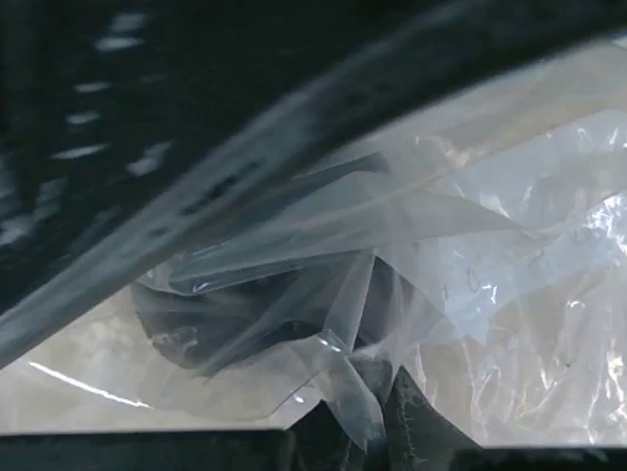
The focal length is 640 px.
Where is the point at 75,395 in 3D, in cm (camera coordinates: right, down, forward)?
(-6.4, 4.3, 18.2)

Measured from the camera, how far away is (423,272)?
178mm

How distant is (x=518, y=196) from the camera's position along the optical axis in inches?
7.16

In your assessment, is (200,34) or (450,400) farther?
(450,400)

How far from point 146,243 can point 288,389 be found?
0.463ft

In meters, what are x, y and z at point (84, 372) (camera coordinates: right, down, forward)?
(-0.062, 0.037, 0.183)

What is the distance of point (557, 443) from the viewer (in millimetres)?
179

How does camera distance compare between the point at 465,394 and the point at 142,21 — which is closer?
the point at 142,21

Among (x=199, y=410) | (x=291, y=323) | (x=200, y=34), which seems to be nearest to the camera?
(x=200, y=34)

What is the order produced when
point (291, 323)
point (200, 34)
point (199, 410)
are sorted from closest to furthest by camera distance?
point (200, 34) < point (291, 323) < point (199, 410)

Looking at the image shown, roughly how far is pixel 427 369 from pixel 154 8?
156 mm

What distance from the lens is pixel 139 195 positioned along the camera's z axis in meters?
0.052

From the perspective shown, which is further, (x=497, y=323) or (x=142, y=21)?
(x=497, y=323)

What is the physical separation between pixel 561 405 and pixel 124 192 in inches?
6.43

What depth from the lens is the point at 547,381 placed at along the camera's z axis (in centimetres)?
18.0

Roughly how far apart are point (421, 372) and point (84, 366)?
9.4 centimetres

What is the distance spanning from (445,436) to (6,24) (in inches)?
2.86

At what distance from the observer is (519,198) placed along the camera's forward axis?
0.182m

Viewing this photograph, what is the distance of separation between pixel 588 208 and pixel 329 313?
8.3cm

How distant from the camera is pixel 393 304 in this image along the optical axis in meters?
0.176

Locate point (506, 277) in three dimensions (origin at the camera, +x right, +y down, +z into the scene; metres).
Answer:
(0.057, 0.012, 0.182)

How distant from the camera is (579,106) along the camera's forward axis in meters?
0.187

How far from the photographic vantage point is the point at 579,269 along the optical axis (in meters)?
0.181
